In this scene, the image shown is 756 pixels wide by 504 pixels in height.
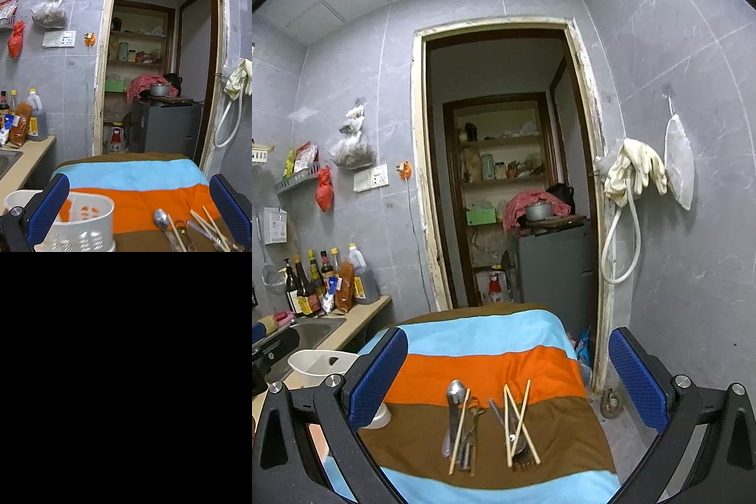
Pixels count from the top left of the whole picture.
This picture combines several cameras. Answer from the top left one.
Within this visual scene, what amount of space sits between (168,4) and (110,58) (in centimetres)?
107.8

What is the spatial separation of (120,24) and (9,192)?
2.130 m

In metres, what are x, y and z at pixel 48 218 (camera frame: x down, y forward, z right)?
(0.051, 0.076, -0.044)

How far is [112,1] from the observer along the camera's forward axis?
2.354ft

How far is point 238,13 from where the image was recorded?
0.745 m

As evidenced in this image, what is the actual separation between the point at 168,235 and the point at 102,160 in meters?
0.370

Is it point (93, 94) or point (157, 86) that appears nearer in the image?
point (93, 94)

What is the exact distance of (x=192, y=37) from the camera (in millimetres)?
1527

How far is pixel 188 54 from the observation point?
1636mm

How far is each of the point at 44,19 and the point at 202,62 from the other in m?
1.319

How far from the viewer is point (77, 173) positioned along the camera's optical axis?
519 millimetres

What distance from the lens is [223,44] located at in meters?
0.832

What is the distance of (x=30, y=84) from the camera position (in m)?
0.774

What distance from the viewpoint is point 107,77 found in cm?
209.8

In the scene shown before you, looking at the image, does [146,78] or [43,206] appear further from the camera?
[146,78]

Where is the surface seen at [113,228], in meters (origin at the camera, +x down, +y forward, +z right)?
(0.231, 0.331, -0.031)

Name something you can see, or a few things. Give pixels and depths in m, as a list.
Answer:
- holder (84, 227): 0.213 m

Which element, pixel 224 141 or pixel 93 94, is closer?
pixel 93 94
